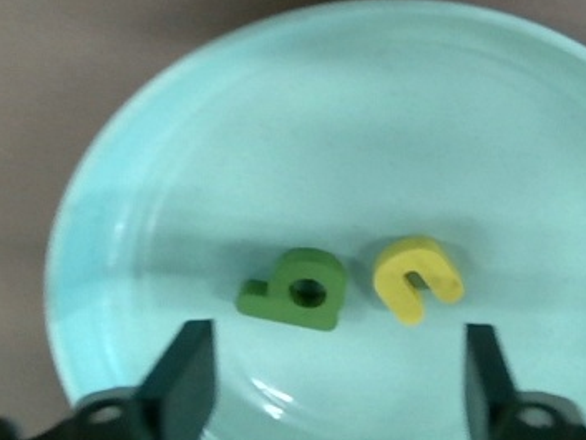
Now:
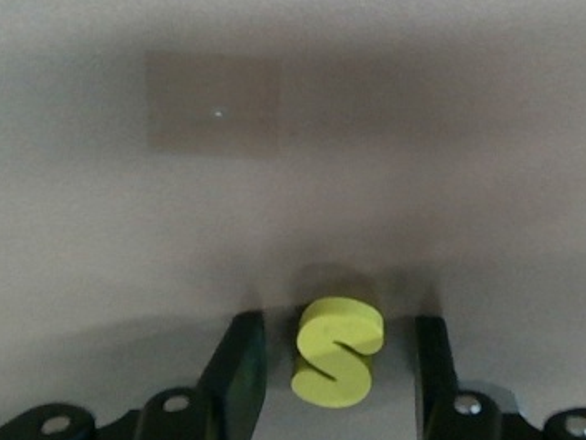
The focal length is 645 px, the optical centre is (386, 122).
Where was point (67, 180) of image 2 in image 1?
out of view
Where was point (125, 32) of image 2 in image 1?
out of view
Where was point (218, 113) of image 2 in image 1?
out of view
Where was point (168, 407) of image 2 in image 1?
on the gripper
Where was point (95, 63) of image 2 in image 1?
out of view
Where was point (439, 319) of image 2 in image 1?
on the gripper
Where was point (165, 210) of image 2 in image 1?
out of view
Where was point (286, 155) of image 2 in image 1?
out of view
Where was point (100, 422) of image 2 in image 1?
on the gripper
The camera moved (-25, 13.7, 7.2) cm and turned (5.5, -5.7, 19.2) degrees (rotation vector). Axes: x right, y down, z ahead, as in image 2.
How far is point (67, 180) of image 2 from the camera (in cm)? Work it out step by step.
Match in image 1: out of view, so can't triangulate
Depth by eye ≈ 14.6 cm
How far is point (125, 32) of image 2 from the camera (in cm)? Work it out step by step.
Match in image 1: out of view, so can't triangulate
Depth by eye ≈ 13.9 cm
